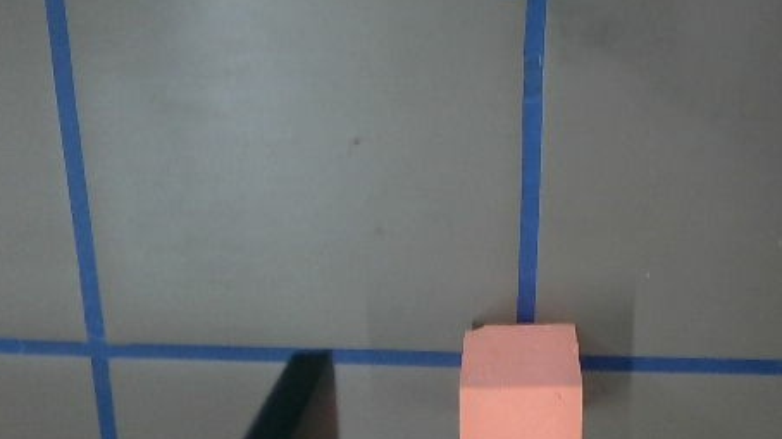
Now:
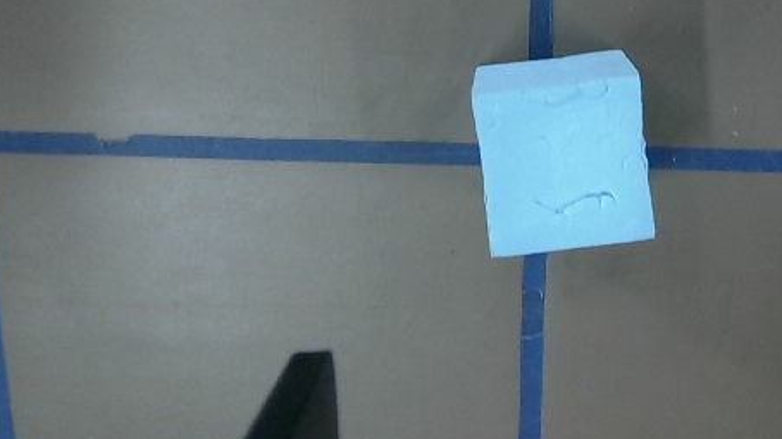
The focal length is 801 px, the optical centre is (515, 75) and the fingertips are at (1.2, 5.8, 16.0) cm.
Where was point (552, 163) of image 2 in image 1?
out of view
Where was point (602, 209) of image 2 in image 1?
out of view
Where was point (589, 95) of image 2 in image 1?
out of view
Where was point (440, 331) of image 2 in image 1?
[453, 94]
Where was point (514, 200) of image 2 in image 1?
out of view
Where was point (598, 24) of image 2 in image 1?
out of view
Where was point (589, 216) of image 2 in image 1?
out of view
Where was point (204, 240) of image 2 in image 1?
[250, 14]
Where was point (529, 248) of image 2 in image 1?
out of view
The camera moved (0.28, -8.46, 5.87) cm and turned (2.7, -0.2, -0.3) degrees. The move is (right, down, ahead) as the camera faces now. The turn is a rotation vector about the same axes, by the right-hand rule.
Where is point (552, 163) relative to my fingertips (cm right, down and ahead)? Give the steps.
Match in image 1: out of view, so can't triangulate
Estimated depth ~ 27.9 cm
Right of the camera = (x - centre x) * depth / focal length = (552 - 515) * 27.9 / 801 = 1.3 cm
Down from the camera = (y - centre y) * depth / focal length = (163 - 75) * 27.9 / 801 = 3.1 cm
Offset = (right, down, depth) - fingertips = (1.3, 3.1, 27.9) - (1.2, 5.8, 16.0) = (0.1, -2.7, 11.9) cm
Between the fingers? no
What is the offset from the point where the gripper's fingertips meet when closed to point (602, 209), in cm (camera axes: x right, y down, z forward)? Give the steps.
Match in image 1: out of view, so can't triangulate
Estimated depth ~ 28.2 cm
Right of the camera = (x - centre x) * depth / focal length = (602 - 515) * 28.2 / 801 = 3.1 cm
Down from the camera = (y - centre y) * depth / focal length = (209 - 75) * 28.2 / 801 = 4.7 cm
Offset = (right, down, depth) - fingertips = (3.1, 4.7, 28.2) - (1.2, 5.8, 16.0) = (1.9, -1.1, 12.2) cm
Between the fingers? no
